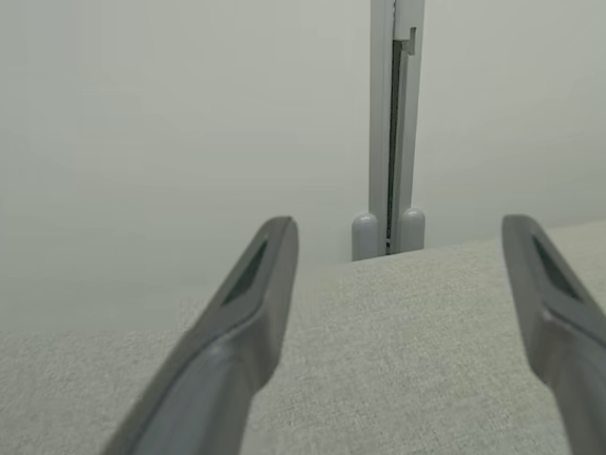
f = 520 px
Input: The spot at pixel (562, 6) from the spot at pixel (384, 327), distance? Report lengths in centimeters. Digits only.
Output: 54.0
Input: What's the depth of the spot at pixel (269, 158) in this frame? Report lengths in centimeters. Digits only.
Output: 66.0
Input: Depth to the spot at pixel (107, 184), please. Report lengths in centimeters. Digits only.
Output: 64.6
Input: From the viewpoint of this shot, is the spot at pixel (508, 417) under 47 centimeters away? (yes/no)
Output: Yes
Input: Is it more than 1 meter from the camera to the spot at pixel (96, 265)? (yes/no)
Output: No
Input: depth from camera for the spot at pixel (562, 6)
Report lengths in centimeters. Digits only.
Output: 61.5
